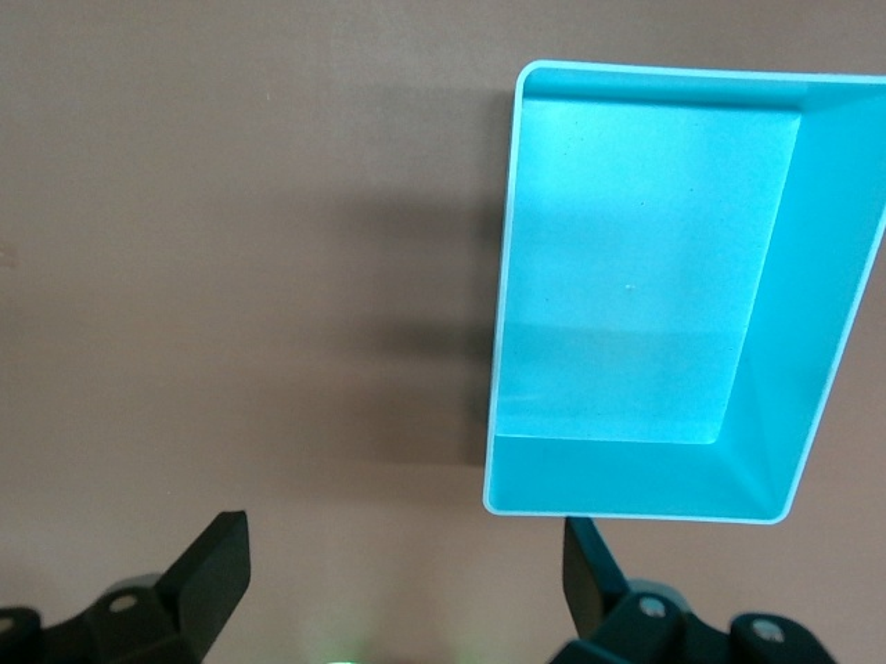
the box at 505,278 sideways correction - Right by 5 cm.
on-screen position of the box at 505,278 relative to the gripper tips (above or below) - Above.
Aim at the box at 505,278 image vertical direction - Up.
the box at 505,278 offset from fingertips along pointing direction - 20 cm.
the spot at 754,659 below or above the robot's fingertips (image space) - Below.
